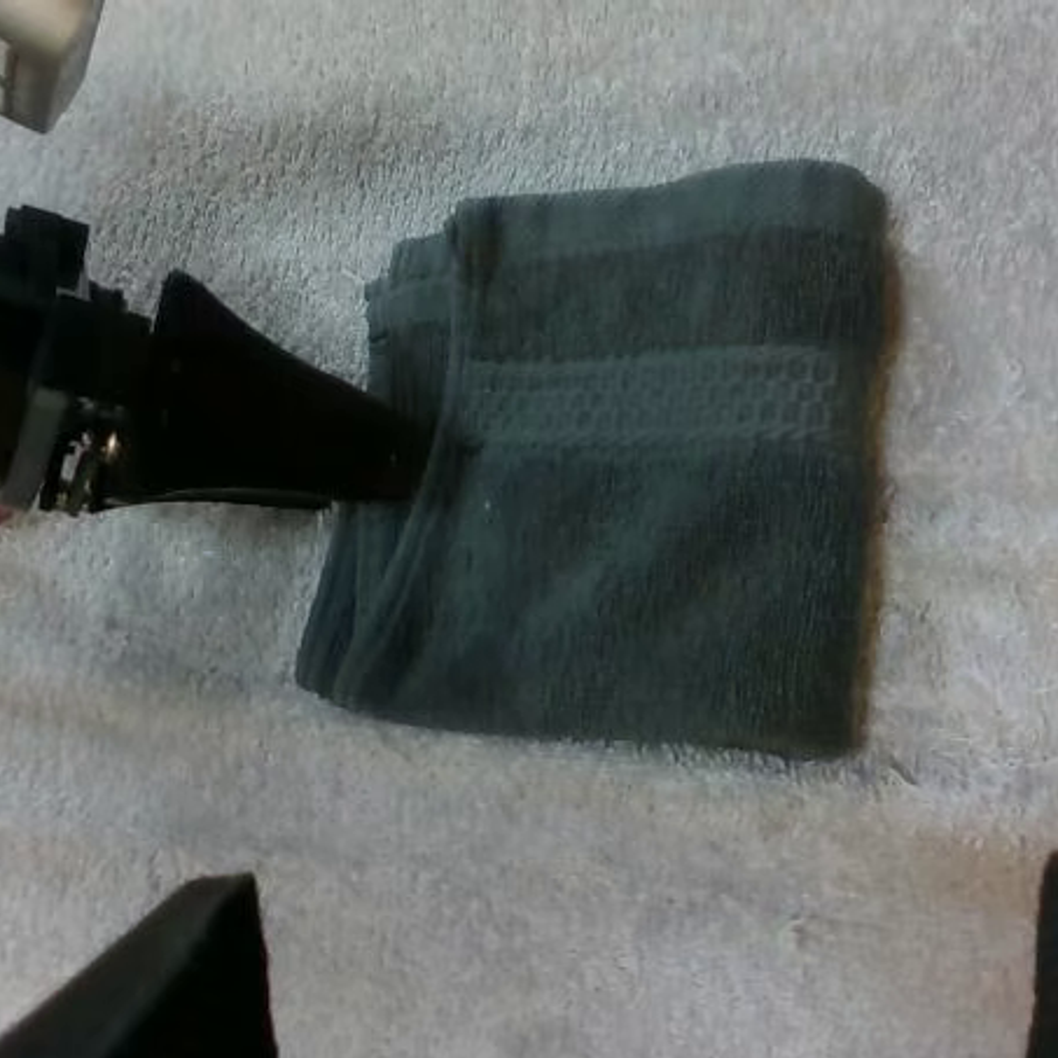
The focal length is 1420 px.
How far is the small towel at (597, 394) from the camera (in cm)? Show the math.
Actual span ≈ 16.9 cm
Opposite edges: (574, 737), (612, 189)
Apparent span = √((612 − 574)² + (737 − 189)²) = 549 px
Depth = focal length × actual span ÷ apparent span = 1420 × 16.9 ÷ 549 = 43.7 cm
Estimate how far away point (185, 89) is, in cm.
52.7
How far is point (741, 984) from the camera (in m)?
0.362
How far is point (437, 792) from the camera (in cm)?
40.9
